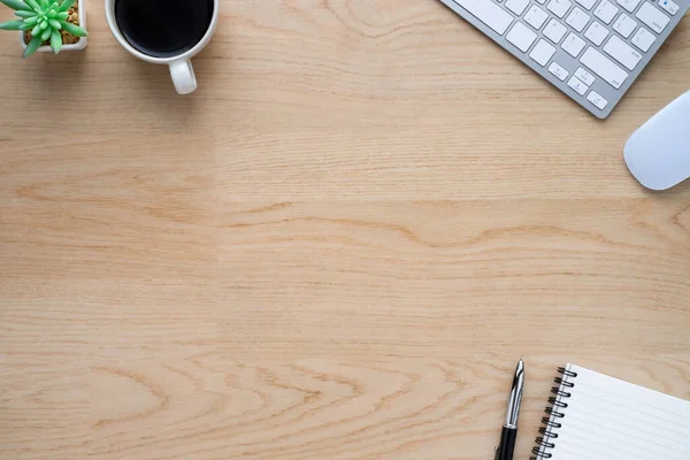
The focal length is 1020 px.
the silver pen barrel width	0.009 metres.
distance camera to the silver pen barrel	0.863 metres.
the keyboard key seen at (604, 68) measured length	0.041 metres.
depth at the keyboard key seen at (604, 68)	0.859 metres.
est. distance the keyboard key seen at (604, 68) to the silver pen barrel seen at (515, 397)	0.288 metres.
